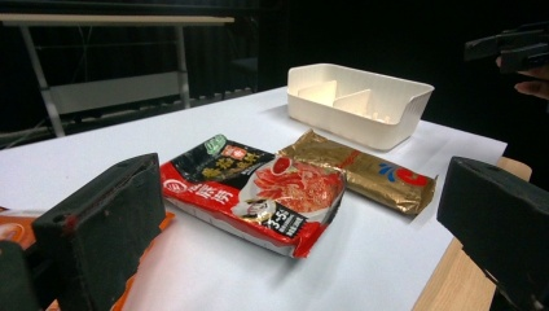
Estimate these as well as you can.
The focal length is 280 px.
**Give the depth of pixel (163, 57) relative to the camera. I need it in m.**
Approx. 2.001 metres.

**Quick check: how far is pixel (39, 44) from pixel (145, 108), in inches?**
Approx. 30.9 inches.

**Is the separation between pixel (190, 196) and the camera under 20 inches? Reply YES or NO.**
YES.

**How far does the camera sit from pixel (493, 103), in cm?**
Approx. 64.3 centimetres.

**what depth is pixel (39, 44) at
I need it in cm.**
Approx. 153.8 centimetres.

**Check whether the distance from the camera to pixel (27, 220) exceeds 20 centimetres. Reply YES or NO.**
YES.

